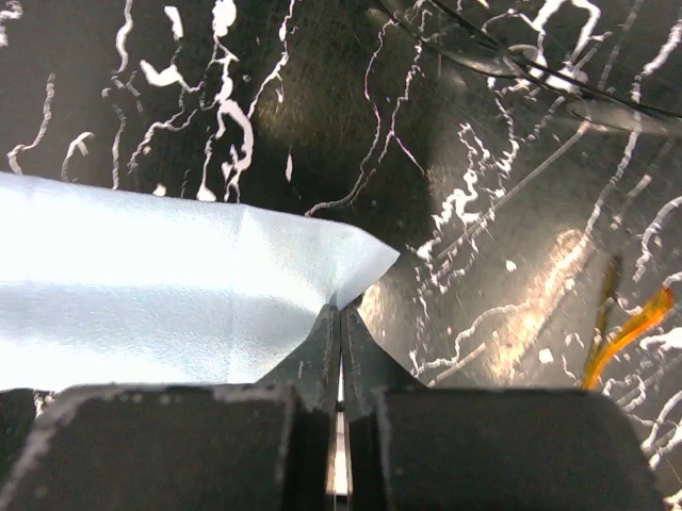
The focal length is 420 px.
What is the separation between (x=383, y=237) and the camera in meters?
0.18

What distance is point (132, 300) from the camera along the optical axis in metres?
0.15

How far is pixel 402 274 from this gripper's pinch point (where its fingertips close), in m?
0.05

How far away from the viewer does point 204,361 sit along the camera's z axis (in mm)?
149

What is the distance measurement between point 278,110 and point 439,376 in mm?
140

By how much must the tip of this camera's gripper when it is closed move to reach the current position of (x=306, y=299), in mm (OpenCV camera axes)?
(-12, -5, 0)

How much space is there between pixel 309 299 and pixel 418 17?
0.11 meters

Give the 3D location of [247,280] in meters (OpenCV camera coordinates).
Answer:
(-0.035, 0.007, 0.148)

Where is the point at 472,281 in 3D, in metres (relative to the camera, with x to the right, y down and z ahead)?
(0.056, 0.009, 0.182)

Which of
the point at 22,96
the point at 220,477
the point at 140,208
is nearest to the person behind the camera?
the point at 220,477

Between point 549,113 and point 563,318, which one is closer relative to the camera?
point 549,113

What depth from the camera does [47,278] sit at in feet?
0.47

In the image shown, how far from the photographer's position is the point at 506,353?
193 millimetres

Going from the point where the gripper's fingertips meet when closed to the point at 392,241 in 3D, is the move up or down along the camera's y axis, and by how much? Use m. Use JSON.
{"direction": "up", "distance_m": 0.027}

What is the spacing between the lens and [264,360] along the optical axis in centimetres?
15.0

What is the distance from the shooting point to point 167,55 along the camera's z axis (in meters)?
0.16

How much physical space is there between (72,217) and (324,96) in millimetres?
101

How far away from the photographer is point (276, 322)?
0.15 meters

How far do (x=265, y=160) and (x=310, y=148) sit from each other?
1.9 centimetres

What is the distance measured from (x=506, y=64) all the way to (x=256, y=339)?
0.446ft

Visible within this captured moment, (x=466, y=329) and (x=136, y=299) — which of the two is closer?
(x=136, y=299)

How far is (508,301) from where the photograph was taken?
0.18 m

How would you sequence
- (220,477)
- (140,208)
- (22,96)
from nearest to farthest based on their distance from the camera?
1. (220,477)
2. (140,208)
3. (22,96)

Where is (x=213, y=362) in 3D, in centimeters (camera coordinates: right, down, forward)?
(-4.7, 3.7, 14.9)

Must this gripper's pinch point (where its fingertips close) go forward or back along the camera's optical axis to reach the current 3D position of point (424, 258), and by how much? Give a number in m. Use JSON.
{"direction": "forward", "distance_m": 0.031}

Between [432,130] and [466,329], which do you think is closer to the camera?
[432,130]

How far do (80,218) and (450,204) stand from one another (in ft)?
0.45
